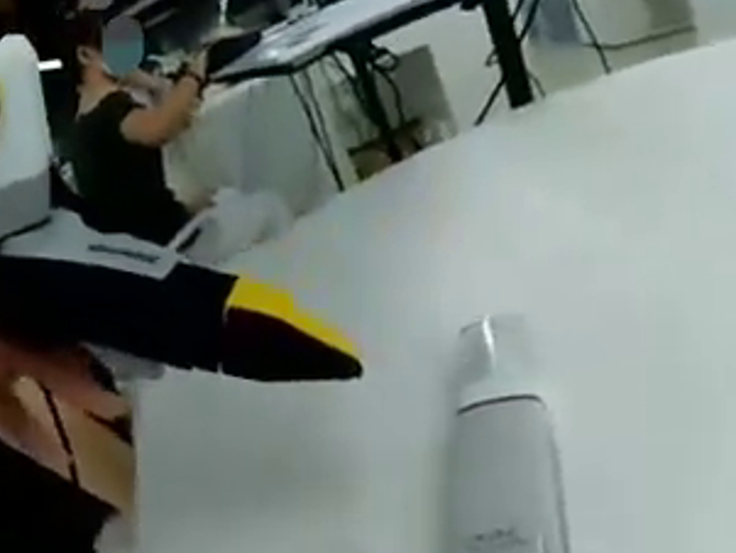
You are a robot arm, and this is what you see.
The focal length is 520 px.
Please estimate how far point (316, 52) lies from point (517, 343). Measure in centimeters. A rough figure will do.
Answer: ~29 cm
Please estimate how far point (592, 15) lies from point (734, 419). Measure in centimeters. A rough figure will do.
Answer: ~353 cm
Please estimate how far point (595, 270) lies from point (539, 294). Measure in centimeters. A rough figure will do.
Answer: ~3 cm
